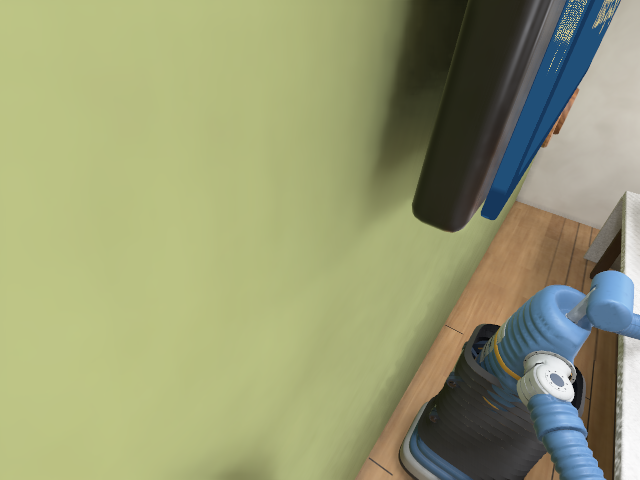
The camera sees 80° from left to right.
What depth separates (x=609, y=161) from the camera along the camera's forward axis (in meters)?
3.958

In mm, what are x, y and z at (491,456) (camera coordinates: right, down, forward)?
(740, 934, 1637)

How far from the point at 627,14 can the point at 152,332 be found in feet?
15.603

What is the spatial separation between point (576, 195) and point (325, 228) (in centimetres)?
483.1

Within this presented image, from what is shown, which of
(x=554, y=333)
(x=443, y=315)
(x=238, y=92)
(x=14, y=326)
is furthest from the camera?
(x=443, y=315)

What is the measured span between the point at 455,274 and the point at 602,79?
321.5cm

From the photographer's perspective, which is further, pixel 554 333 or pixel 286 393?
pixel 554 333

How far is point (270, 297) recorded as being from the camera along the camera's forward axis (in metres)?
0.375

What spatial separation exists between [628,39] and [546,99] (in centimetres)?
443.5

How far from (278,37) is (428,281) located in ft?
3.628

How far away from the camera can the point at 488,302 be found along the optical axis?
311.1 cm

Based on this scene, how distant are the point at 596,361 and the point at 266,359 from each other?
3152 mm

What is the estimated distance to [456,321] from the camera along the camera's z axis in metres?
2.901

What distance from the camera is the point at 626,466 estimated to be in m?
1.329

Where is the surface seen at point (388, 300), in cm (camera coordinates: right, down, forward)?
(15.2, 13.5, 84.4)

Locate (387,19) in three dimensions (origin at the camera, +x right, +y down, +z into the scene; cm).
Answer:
(6.1, -20.0, 34.5)

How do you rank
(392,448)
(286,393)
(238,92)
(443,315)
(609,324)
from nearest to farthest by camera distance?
(238,92) < (286,393) < (609,324) < (392,448) < (443,315)

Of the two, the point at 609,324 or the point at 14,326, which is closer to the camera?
the point at 14,326

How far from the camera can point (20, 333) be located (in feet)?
0.591

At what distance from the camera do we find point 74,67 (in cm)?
15.4

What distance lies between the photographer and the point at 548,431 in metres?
1.104

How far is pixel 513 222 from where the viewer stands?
4.222 metres
